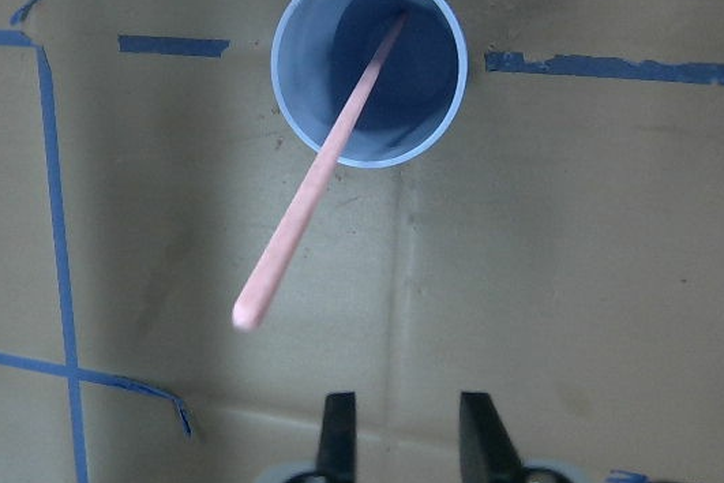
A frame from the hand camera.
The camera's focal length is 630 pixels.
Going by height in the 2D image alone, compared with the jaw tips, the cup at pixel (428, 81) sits higher.
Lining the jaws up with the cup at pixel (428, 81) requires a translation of 0.025m to the right and 0.108m up.
